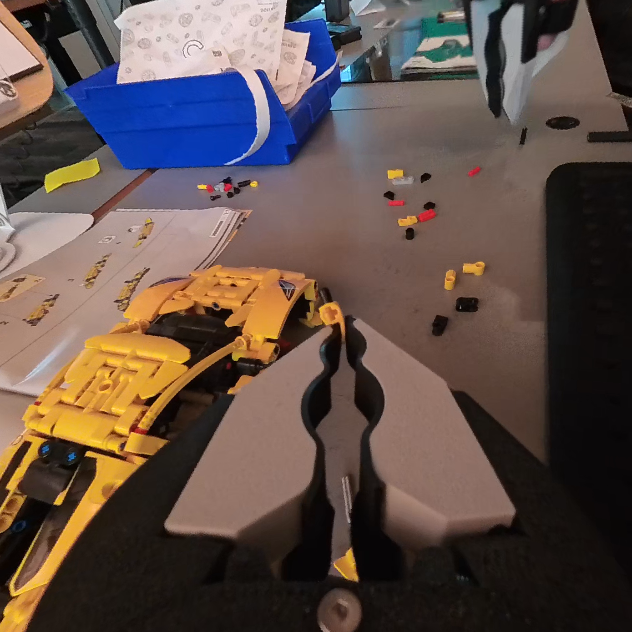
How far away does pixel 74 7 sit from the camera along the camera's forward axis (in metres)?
0.639

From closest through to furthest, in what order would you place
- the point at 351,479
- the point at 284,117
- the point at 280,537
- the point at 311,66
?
the point at 280,537 < the point at 351,479 < the point at 284,117 < the point at 311,66

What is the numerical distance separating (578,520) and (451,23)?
1.068 meters

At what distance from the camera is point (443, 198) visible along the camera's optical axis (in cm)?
37.1

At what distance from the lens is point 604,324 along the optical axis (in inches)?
7.98

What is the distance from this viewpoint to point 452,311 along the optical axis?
0.262 m

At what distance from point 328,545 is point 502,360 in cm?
15.2

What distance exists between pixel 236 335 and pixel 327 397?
13.0cm

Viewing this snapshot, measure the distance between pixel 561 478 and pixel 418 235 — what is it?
0.233 m

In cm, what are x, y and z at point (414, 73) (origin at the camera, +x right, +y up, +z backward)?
(16.9, 39.6, -64.8)

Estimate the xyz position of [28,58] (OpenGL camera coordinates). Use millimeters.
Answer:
(-270, 240, -409)

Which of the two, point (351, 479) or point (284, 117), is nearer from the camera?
point (351, 479)

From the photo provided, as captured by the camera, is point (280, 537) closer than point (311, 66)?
Yes

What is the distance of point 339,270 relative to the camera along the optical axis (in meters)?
0.323

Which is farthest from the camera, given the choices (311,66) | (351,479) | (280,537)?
(311,66)

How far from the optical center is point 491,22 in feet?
1.148

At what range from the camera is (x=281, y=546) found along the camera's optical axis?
0.066 m

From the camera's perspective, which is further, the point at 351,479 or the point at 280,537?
the point at 351,479

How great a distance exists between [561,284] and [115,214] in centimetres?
48.7

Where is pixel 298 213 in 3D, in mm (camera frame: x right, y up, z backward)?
(-15, 105, -406)

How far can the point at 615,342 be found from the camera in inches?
7.57

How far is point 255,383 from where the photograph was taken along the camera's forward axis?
0.325 ft

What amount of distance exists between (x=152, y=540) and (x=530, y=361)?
0.744ft
